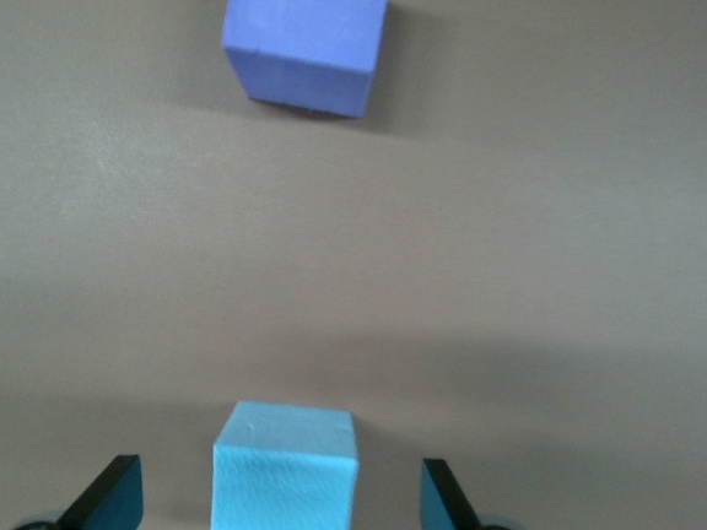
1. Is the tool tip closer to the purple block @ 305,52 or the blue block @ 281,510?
blue block
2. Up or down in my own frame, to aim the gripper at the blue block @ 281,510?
down
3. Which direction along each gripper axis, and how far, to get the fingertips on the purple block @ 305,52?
right: 0.3 inches, up: 5.9 inches, forward: 1.3 inches
